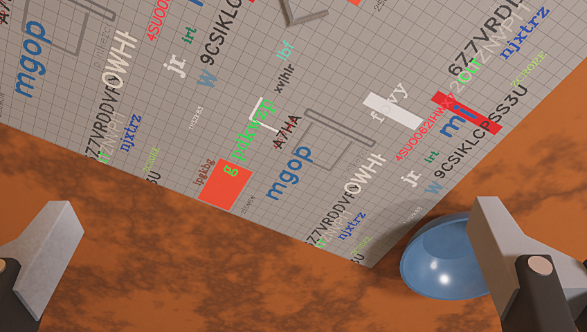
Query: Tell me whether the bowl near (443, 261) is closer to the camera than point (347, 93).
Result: No
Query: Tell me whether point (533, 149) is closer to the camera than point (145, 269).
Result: Yes
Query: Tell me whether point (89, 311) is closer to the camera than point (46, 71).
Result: No
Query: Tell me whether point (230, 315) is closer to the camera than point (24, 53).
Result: No
